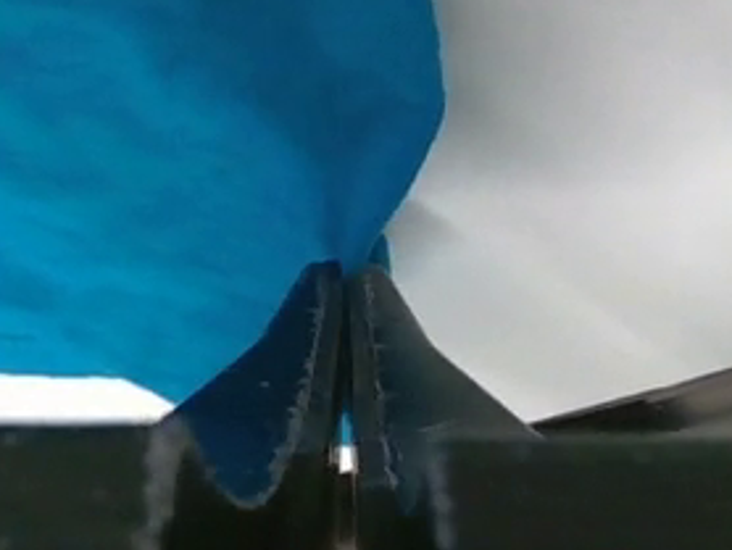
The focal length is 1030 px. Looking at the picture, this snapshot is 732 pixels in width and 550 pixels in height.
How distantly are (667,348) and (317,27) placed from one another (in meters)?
0.106

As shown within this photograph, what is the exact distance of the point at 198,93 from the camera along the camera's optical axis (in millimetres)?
146

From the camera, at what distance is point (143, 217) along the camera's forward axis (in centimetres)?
17.4

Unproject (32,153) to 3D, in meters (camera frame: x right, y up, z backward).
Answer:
(-0.054, 0.020, -0.164)

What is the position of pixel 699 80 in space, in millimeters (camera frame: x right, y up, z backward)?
(45, 26, -137)

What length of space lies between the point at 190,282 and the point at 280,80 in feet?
0.192

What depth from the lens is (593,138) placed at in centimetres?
15.0

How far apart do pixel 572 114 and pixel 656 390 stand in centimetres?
9.1

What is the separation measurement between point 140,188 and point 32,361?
0.259 feet

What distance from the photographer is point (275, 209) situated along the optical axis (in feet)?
0.543

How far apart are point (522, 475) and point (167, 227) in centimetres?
14.7

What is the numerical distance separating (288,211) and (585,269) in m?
0.054

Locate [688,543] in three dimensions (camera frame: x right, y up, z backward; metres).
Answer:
(0.010, -0.009, -0.035)

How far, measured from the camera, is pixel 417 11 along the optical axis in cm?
12.8

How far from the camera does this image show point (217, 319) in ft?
0.652

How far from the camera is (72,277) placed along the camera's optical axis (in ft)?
0.642

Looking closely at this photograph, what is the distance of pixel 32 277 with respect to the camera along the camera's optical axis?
0.649 ft

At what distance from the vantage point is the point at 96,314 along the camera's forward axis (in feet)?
0.677
